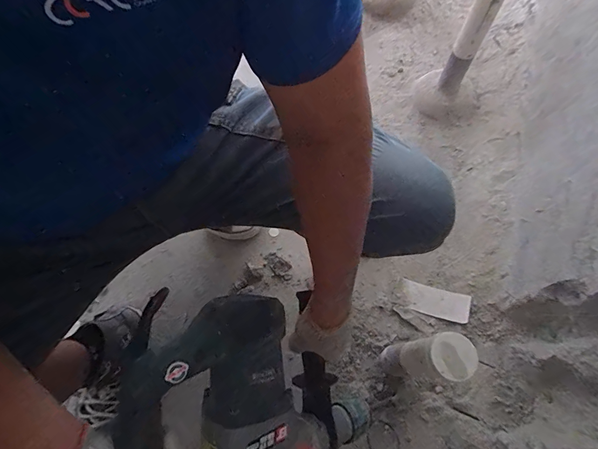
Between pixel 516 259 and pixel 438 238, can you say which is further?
pixel 516 259

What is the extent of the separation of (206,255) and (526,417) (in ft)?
2.098

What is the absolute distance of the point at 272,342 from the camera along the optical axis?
0.410 meters

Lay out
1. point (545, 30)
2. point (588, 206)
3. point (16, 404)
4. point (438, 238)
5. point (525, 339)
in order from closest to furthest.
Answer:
point (16, 404) < point (438, 238) < point (588, 206) < point (525, 339) < point (545, 30)

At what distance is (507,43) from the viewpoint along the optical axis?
89.3cm

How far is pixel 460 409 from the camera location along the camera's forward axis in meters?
0.611

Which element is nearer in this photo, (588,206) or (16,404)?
(16,404)

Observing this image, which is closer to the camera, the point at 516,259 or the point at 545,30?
the point at 516,259

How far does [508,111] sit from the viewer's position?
796 mm

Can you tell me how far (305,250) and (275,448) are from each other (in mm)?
391

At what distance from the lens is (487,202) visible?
0.719 m

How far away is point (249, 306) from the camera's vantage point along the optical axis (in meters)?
0.420

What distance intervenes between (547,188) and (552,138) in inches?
3.97

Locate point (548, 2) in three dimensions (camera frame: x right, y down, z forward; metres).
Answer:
(0.597, -0.530, 0.827)

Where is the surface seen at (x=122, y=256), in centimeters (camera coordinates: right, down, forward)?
(-21.0, 3.8, 41.0)

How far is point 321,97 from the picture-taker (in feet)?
0.899

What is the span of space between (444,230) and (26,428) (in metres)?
0.452

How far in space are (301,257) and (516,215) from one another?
0.433m

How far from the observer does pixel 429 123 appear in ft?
2.778

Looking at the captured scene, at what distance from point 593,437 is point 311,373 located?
390 mm

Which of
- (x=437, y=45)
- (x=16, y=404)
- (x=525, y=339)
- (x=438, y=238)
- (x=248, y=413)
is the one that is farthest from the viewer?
(x=437, y=45)

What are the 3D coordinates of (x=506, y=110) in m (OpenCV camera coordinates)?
(0.484, -0.266, 0.804)

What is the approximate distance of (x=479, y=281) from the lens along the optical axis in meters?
0.665
